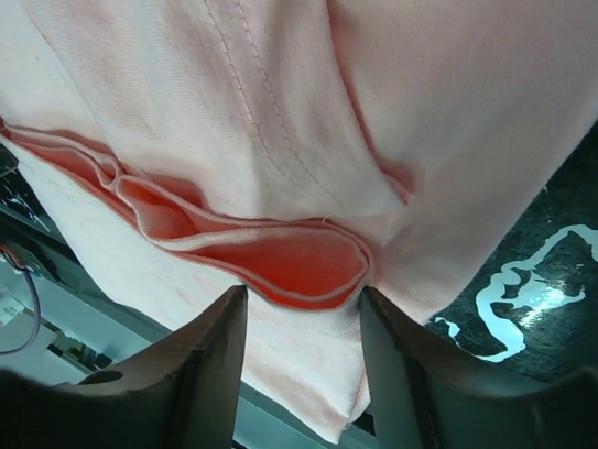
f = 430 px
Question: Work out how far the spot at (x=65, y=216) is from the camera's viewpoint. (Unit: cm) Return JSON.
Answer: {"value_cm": 25.9}

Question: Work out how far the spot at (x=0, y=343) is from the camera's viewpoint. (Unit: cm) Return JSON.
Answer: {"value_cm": 91.8}

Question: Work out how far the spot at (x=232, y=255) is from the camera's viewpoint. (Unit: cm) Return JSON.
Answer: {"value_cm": 15.5}

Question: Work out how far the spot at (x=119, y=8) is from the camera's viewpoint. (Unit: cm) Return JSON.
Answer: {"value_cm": 10.7}

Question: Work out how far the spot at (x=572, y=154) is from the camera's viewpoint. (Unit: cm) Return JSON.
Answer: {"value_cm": 9.3}

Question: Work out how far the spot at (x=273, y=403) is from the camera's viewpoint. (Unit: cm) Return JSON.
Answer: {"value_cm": 39.8}

